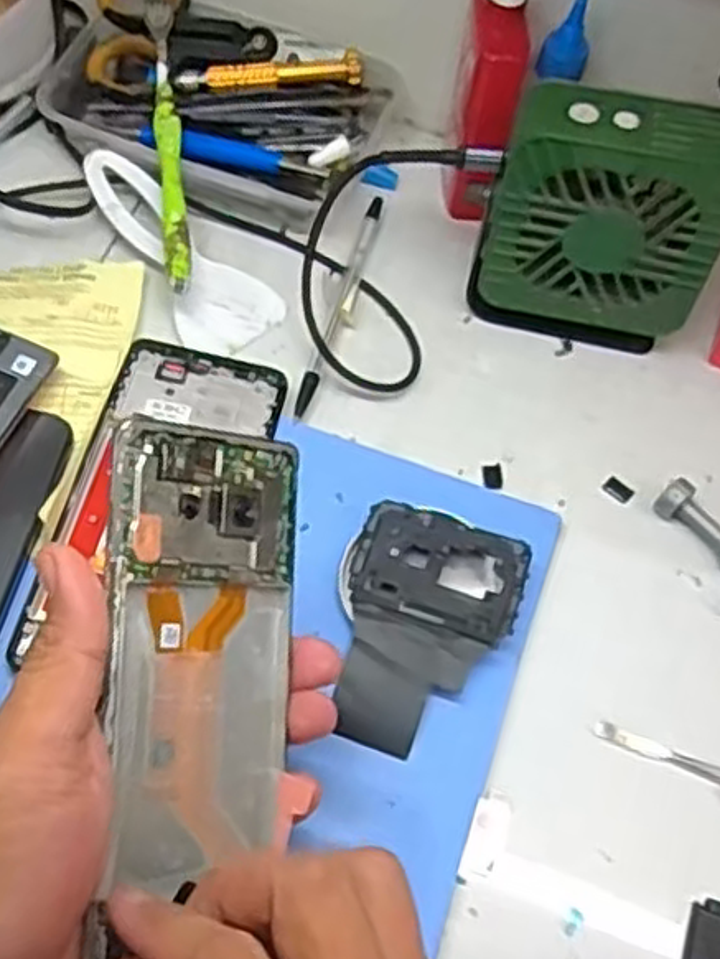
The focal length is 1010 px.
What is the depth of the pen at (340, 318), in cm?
48.6
